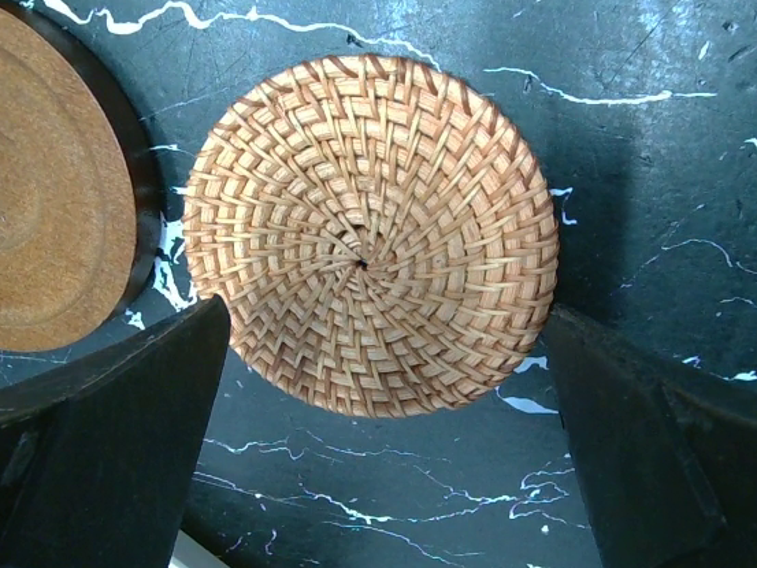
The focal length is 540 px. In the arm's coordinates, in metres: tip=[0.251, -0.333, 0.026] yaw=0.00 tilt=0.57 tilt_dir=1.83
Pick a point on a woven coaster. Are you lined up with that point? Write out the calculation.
Woven coaster: at (370, 264)
Where the gripper would land: (383, 315)
Offset right in the picture ≈ -0.003 m
Offset up in the picture ≈ 0.017 m
Picture right, in the arm's axes = (cos(yaw), sin(yaw)) = (cos(0.00), sin(0.00)) = (1.000, 0.000)
Picture up, in the arm's axes = (-sin(yaw), cos(yaw)) = (0.000, 1.000)
Move = offset right × picture right + offset up × picture up = -0.003 × (1.000, 0.000) + 0.017 × (0.000, 1.000) = (-0.003, 0.017) m
Target = tip + move = (0.251, -0.333) + (-0.003, 0.017) = (0.248, -0.316) m
Length of the move = √((-0.003)² + 0.017²) = 0.017 m
Lined up (within 0.02 m)? 0.017 < 0.02, so yes
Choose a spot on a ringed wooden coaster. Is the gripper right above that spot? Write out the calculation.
Ringed wooden coaster: at (37, 175)
Where the gripper would land: (383, 315)
Offset right in the picture ≈ -0.103 m
Offset up in the picture ≈ 0.036 m
Picture right, in the arm's axes = (cos(yaw), sin(yaw)) = (cos(0.00), sin(0.00)) = (1.000, 0.000)
Picture up, in the arm's axes = (-sin(yaw), cos(yaw)) = (0.000, 1.000)
Move = offset right × picture right + offset up × picture up = -0.103 × (1.000, 0.000) + 0.036 × (0.000, 1.000) = (-0.103, 0.036) m
Target = tip + move = (0.251, -0.333) + (-0.103, 0.036) = (0.148, -0.297) m
Length of the move = √((-0.103)² + 0.036²) = 0.109 m
Lined up (within 0.02 m)? 0.109 ≥ 0.02, so no
